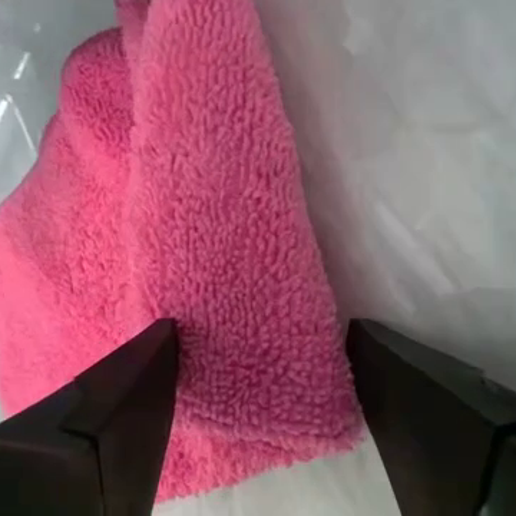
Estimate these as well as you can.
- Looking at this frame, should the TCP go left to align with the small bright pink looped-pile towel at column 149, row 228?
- yep
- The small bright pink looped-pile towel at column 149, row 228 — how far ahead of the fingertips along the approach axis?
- Something like 0.013 meters.
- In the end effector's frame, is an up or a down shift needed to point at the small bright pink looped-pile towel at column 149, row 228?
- You'd move up.
